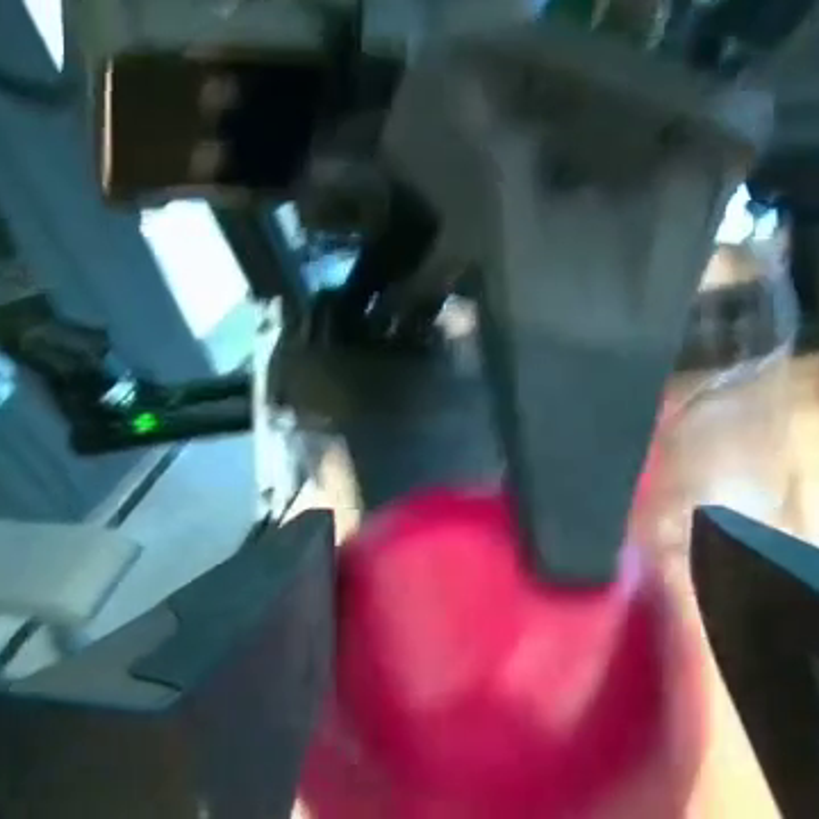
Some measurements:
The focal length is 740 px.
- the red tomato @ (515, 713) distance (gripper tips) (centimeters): 2.4
